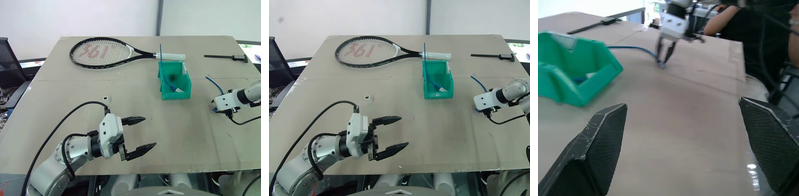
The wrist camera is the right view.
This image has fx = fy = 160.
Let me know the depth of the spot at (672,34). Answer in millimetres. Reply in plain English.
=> About 314 mm.
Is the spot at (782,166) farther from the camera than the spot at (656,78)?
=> no
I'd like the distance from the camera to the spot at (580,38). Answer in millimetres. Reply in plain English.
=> 315 mm, roughly.
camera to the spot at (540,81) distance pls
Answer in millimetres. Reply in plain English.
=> It's about 258 mm away.
